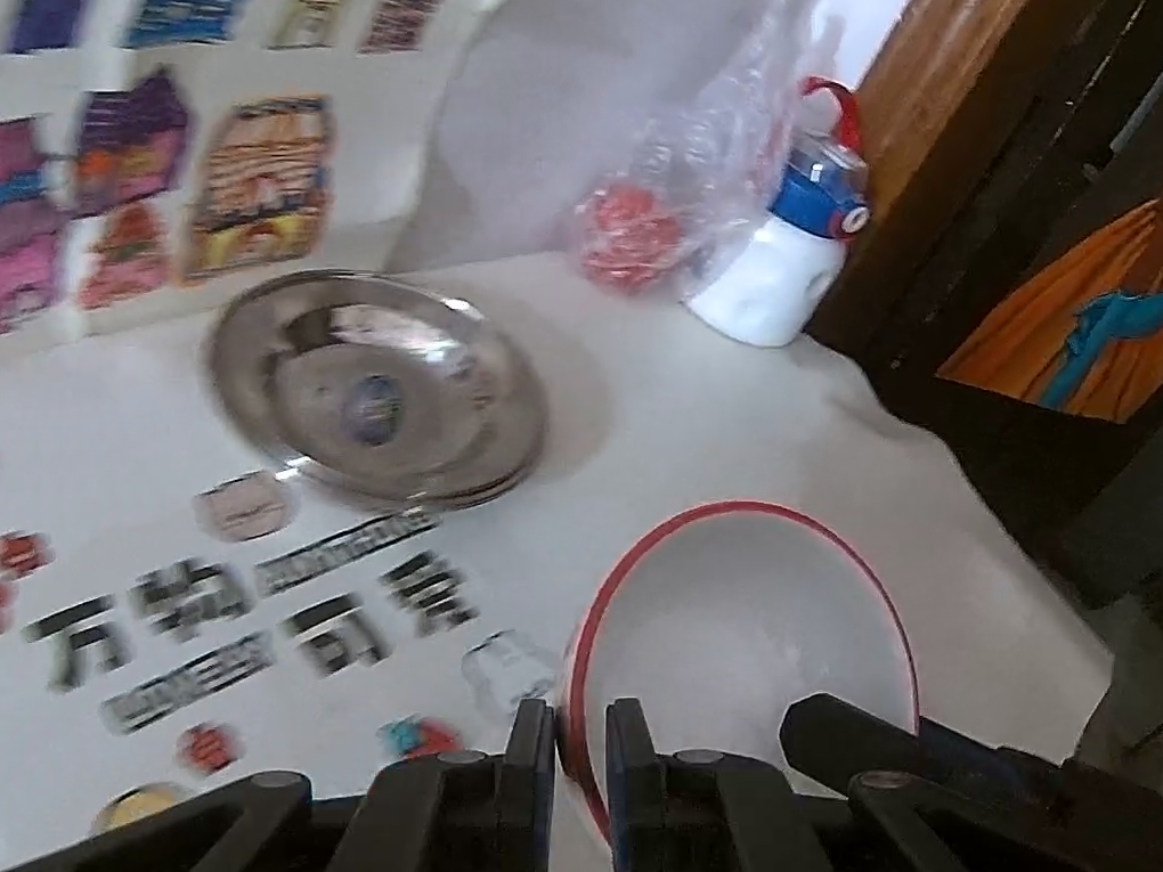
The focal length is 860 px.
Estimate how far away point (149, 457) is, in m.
0.34
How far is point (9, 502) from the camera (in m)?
0.29
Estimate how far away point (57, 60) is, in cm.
25.3
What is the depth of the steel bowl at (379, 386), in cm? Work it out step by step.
Actual size ~ 16.6 cm
Edges: (210, 336), (543, 441)
Apparent size = sqrt((543 - 210)**2 + (441 - 336)**2) = 349 px
Depth = focal length * actual size / apparent size = 860 * 16.6 / 349 = 40.9 cm
